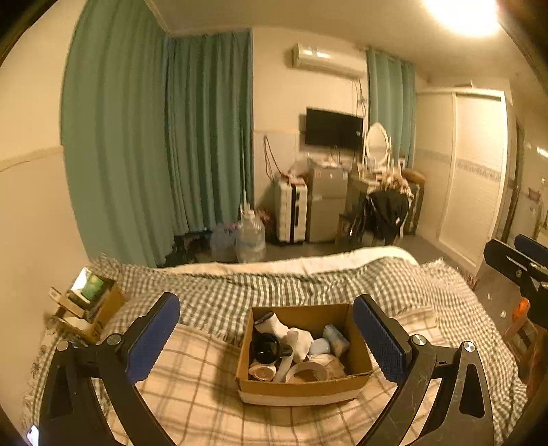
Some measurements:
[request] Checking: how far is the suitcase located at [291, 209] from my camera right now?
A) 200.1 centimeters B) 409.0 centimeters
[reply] A
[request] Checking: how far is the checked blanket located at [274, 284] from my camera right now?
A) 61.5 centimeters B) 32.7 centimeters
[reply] A
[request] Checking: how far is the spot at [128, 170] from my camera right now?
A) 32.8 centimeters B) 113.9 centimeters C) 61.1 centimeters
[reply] B
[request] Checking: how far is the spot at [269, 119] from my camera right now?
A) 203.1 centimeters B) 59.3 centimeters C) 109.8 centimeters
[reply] A
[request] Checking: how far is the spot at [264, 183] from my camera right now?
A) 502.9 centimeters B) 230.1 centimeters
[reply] B
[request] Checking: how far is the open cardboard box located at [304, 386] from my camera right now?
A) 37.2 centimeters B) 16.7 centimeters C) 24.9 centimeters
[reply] C
